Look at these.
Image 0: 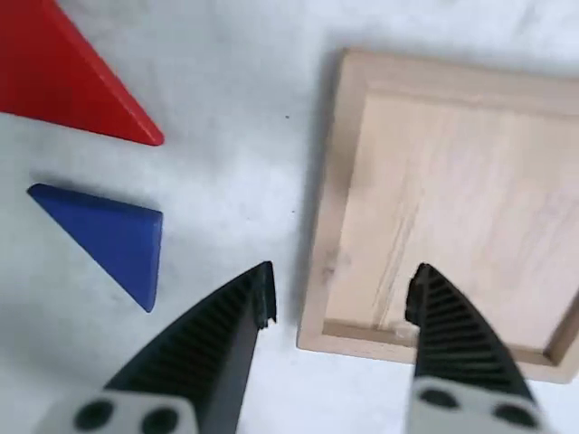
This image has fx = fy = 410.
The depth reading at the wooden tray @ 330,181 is 152 millimeters.
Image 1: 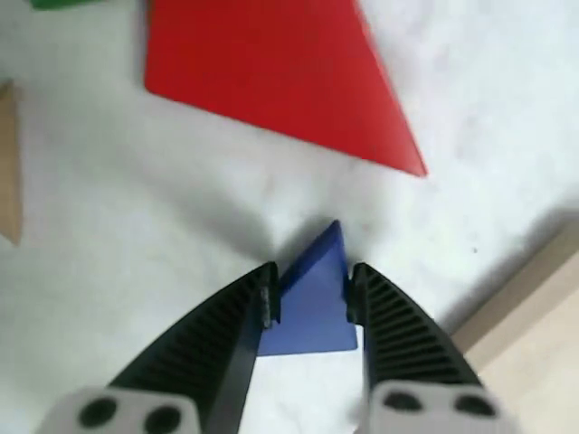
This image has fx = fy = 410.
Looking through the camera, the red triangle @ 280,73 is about 102 millimeters away.
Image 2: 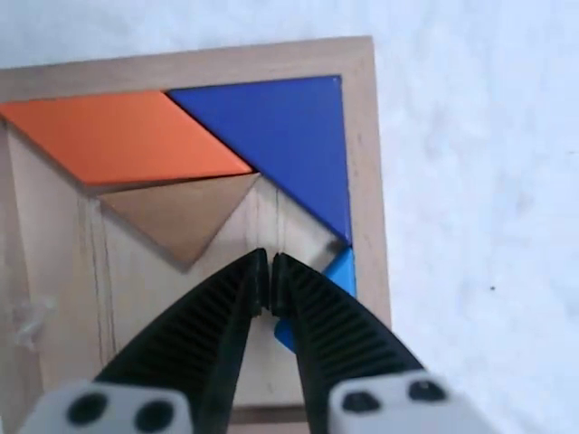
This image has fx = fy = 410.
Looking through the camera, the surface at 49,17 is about 138 millimeters away.
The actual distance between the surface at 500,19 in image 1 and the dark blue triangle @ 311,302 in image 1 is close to 93 millimeters.
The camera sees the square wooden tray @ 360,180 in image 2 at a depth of 122 millimeters.
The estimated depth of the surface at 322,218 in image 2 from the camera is 124 millimeters.
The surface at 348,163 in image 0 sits 147 millimeters from the camera.
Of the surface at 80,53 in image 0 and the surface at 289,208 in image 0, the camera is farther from the surface at 289,208 in image 0.
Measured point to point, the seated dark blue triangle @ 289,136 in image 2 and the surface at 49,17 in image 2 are 93 millimeters apart.
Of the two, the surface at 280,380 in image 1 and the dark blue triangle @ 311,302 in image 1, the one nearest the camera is the dark blue triangle @ 311,302 in image 1.
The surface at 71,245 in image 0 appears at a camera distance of 180 millimeters.
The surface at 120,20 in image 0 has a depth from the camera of 132 millimeters.
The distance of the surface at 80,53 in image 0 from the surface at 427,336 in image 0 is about 130 millimeters.
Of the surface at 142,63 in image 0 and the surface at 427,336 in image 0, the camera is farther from the surface at 142,63 in image 0.
